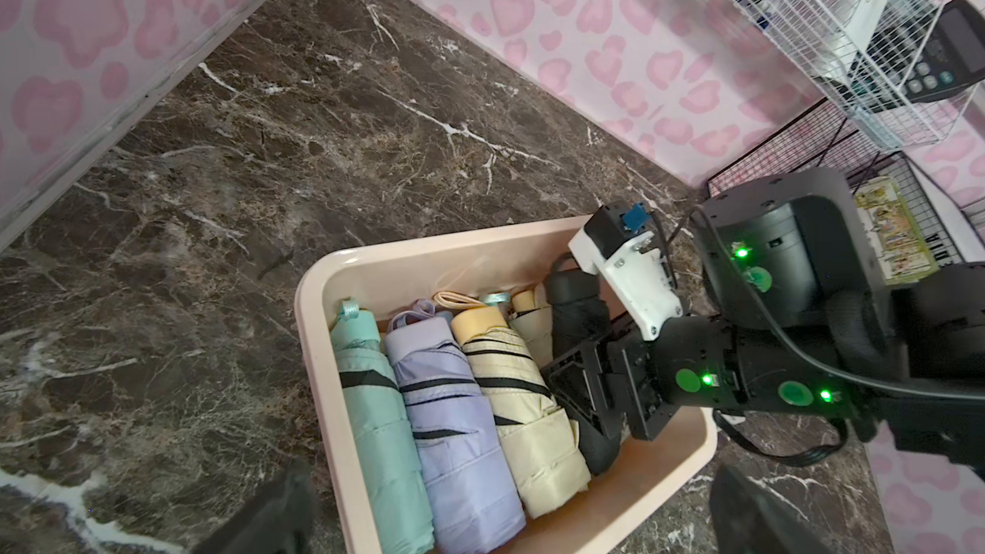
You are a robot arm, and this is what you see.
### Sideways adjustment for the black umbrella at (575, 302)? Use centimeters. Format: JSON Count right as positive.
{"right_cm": 5.3}

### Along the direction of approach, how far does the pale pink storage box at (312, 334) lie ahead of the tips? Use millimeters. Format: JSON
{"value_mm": 119}

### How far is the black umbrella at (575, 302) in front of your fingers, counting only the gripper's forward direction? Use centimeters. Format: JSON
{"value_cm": 21.5}

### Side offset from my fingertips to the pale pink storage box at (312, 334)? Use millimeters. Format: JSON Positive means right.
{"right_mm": -109}

